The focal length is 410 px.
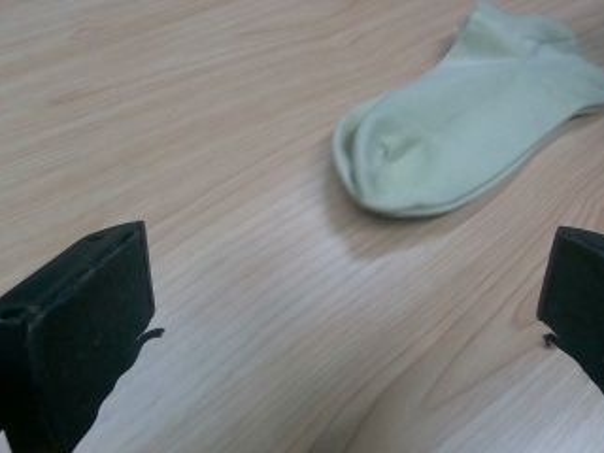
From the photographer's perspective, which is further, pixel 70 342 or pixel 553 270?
pixel 553 270

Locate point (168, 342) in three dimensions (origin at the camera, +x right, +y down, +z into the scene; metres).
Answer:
(-0.047, 0.041, 0.147)

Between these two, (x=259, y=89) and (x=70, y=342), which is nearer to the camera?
(x=70, y=342)

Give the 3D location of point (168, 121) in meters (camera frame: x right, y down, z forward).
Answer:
(-0.069, -0.054, 0.213)

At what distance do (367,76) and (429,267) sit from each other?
0.13m

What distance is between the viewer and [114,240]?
0.259 feet

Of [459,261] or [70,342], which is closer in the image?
[70,342]

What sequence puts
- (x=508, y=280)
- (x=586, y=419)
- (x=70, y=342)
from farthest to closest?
(x=508, y=280) → (x=586, y=419) → (x=70, y=342)

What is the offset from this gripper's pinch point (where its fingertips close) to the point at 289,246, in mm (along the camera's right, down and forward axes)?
(-16, 1, 57)

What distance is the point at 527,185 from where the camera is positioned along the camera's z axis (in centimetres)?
19.3

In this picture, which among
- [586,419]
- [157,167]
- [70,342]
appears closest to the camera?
[70,342]

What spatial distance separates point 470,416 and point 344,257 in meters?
0.07

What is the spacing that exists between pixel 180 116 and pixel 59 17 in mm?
132

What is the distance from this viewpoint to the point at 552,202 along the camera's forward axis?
0.19 meters

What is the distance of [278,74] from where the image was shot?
9.37 inches

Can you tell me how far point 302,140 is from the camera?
0.21m

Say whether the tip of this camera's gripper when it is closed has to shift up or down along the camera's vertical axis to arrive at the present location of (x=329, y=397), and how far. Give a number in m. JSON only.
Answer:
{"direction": "down", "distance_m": 0.050}

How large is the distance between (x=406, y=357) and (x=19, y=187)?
0.18 m

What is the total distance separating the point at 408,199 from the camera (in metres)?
0.17

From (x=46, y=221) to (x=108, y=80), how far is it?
9.8cm

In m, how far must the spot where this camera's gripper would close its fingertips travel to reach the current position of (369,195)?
0.06

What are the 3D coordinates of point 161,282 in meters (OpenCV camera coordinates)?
(-0.055, 0.022, 0.160)

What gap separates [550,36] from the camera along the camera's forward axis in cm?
24.4

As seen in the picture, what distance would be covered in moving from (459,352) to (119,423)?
0.12m

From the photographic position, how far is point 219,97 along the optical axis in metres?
0.23

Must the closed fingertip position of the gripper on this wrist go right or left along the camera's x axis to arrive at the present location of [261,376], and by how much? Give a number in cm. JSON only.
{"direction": "left", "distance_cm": 2.5}

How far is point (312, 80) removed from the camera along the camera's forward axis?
0.774 ft
